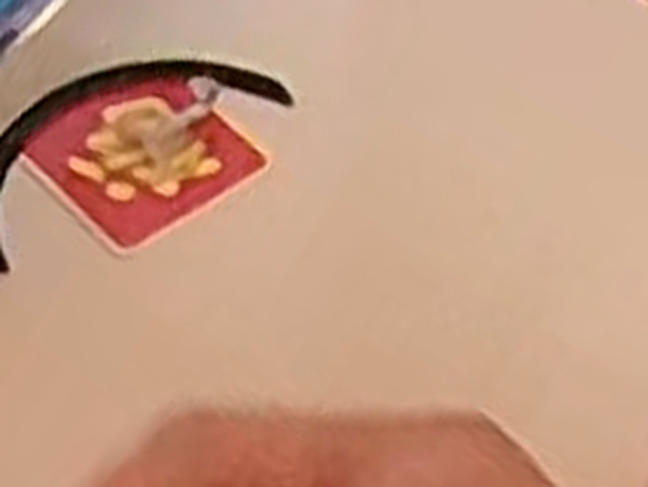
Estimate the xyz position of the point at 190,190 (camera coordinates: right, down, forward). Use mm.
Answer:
(-38, -15, 529)

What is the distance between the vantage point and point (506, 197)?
2.104 ft

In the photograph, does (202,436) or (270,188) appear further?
(270,188)

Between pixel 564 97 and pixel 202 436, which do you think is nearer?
pixel 202 436

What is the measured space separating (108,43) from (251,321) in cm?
10.8

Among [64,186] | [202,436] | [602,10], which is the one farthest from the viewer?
[602,10]

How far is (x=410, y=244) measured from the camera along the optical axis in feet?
2.135

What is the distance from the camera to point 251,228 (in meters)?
0.646

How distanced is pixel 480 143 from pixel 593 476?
124mm

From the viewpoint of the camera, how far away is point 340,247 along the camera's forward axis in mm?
649

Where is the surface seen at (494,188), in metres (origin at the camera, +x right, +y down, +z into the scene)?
(0.059, -0.019, 0.642)

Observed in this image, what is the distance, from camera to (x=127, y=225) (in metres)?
0.522

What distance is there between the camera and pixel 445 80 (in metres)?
0.634

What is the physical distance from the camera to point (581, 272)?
642 mm

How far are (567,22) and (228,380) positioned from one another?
168 mm

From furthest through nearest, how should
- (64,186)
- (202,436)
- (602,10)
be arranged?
(602,10)
(64,186)
(202,436)

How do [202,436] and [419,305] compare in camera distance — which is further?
[419,305]

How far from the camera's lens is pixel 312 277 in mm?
648

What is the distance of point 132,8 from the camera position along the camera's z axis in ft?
2.082

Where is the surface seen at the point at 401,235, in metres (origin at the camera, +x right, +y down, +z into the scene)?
(0.027, -0.003, 0.651)

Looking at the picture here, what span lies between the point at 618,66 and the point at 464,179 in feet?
0.227

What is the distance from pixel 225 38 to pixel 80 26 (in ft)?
0.165

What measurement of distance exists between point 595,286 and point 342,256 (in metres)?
0.087
